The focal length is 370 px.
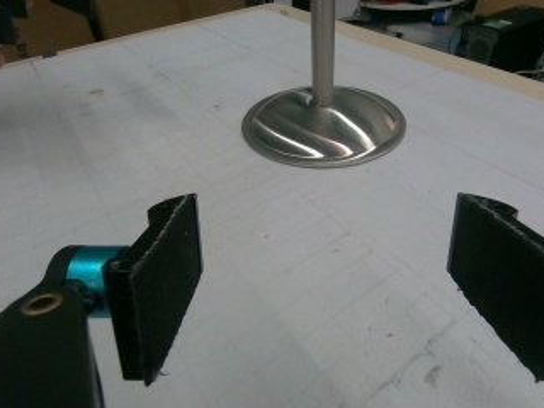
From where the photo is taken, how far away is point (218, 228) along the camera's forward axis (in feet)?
0.81

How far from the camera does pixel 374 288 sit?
7.99 inches

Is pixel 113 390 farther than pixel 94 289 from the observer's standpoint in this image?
Yes

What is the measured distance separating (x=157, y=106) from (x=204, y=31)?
0.25 m

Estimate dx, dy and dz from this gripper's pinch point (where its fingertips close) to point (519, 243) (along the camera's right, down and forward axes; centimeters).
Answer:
(3.7, 0.0, -3.9)

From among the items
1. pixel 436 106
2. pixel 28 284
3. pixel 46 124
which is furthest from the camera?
pixel 46 124

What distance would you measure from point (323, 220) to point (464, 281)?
155 millimetres

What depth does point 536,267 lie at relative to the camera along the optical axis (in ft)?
0.22

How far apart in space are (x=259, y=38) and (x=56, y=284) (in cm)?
52.9

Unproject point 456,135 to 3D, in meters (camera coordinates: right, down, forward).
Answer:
(0.159, -0.059, 0.311)

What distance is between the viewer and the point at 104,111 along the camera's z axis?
1.295ft

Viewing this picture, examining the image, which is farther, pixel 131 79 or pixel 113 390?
pixel 131 79

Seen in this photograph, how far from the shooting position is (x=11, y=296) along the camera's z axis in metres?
0.22

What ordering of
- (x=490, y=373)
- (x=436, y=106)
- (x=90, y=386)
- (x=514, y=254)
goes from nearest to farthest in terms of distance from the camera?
(x=90, y=386) < (x=514, y=254) < (x=490, y=373) < (x=436, y=106)

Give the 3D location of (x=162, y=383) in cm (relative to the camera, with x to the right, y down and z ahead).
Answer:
(-5.1, 8.4, 17.4)

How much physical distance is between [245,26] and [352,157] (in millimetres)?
402

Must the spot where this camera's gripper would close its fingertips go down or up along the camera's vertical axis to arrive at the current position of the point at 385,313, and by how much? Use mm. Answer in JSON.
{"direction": "down", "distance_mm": 49}

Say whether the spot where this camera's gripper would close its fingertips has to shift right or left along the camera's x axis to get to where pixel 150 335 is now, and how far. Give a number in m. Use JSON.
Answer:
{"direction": "left", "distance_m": 0.037}

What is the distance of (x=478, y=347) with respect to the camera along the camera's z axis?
17.2 centimetres

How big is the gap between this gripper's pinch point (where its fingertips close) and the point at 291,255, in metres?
0.12

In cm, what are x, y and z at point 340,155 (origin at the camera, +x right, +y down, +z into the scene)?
(5.5, -3.9, 29.2)

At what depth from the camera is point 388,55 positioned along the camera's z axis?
1.475 ft

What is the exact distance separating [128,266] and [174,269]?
1.5cm

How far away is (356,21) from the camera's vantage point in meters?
2.76

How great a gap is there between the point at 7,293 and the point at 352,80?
0.36 m

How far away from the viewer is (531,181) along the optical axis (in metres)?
0.26
